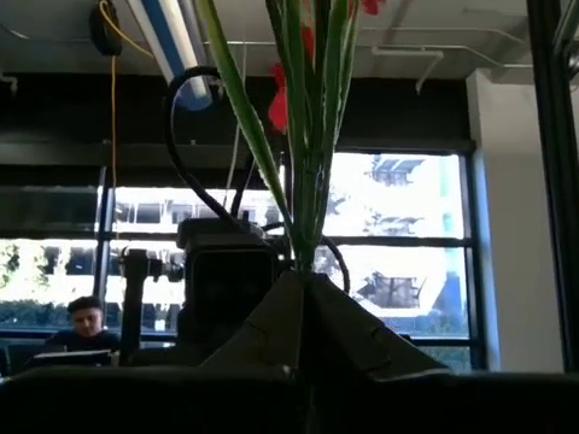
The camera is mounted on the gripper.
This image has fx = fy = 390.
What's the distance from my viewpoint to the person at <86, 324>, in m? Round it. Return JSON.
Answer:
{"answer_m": 2.2}
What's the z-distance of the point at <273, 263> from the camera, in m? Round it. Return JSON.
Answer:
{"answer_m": 0.2}
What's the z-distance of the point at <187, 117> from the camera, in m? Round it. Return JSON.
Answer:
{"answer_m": 3.1}
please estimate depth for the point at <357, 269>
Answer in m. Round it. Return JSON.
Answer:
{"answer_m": 3.3}
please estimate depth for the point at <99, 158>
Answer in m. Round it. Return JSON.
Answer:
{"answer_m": 3.0}
